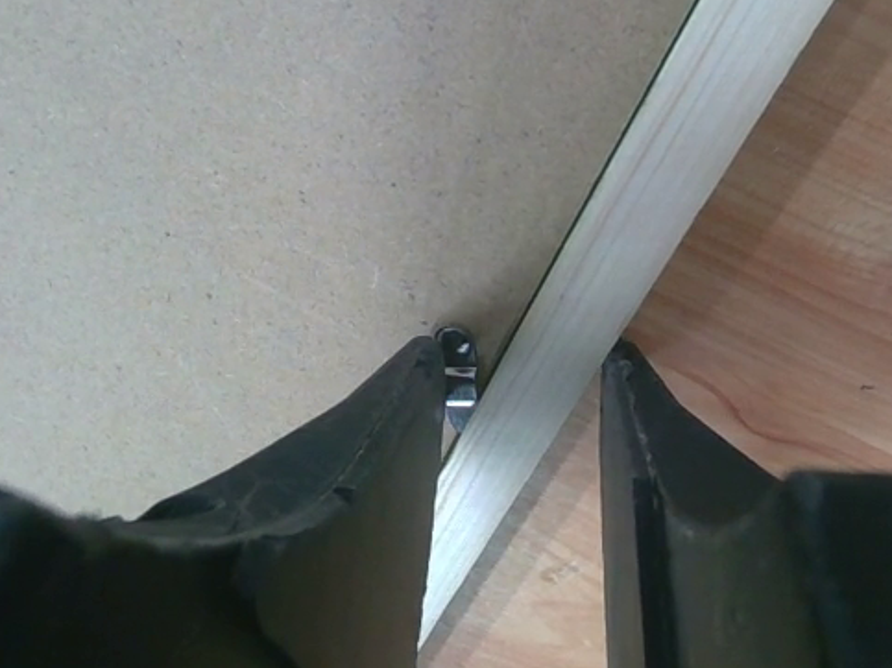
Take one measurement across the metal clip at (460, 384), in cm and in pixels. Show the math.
True size ≈ 2.0 cm
Edges: (455, 326), (465, 429)
Size in pixels = sqrt((465 - 455)^2 + (429 - 326)^2) = 103 px
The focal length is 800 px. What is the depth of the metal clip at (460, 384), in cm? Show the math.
Distance = focal length * true size / size in pixels = 800 * 2.0 / 103 = 15.5 cm
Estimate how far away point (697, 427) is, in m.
0.098
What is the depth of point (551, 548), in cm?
18.0
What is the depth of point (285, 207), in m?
0.146
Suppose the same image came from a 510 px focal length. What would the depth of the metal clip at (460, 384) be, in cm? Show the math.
Distance = focal length * true size / size in pixels = 510 * 2.0 / 103 = 9.9 cm
